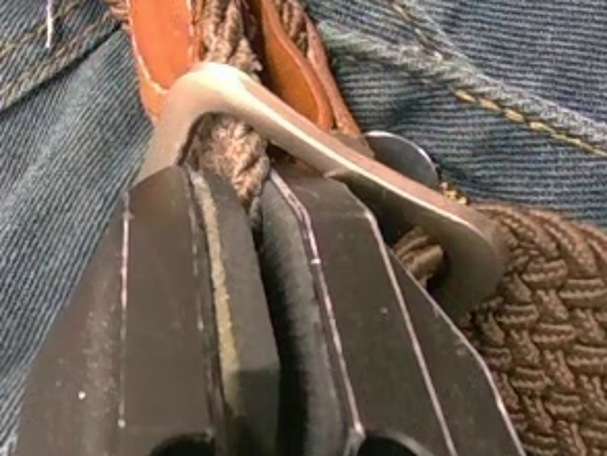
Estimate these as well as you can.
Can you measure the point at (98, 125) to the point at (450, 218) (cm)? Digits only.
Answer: 6
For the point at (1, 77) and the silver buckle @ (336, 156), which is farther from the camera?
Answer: point at (1, 77)
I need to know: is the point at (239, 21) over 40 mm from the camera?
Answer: Yes
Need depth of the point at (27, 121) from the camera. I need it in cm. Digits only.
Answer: 13
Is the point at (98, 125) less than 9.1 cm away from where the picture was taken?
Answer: No
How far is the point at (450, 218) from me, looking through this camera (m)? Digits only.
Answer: 0.09
